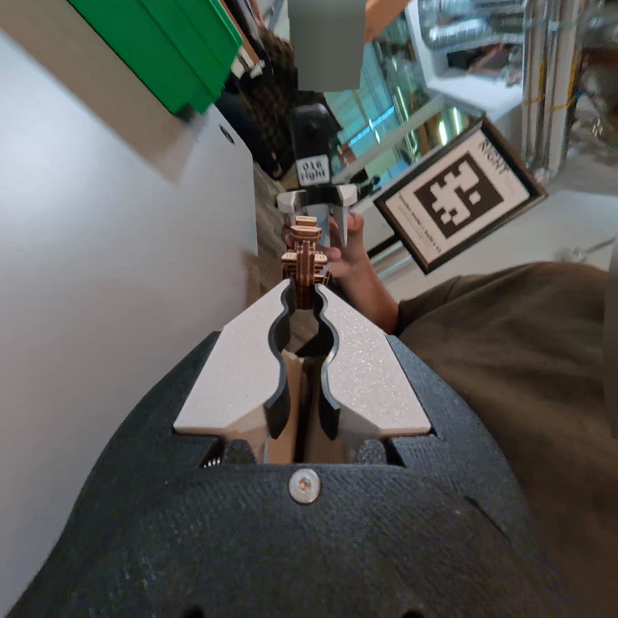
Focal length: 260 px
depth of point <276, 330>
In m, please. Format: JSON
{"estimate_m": 0.10}
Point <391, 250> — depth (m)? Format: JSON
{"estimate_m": 3.00}
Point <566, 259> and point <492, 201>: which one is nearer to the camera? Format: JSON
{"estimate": "point <492, 201>"}
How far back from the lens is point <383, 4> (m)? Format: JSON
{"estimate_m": 1.93}
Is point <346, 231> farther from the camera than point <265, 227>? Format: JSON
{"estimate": false}
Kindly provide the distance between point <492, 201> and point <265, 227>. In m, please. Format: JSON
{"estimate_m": 2.26}
